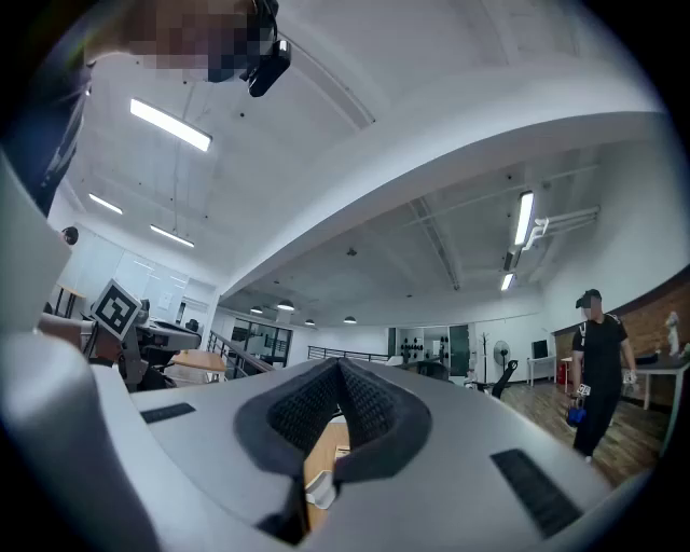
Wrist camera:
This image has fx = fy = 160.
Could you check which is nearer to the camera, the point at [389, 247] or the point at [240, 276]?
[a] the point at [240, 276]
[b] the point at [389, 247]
a
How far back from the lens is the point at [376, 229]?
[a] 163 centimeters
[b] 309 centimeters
b
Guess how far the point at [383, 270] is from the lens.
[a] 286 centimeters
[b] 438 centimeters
b
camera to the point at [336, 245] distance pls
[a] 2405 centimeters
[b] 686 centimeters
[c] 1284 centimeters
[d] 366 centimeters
d
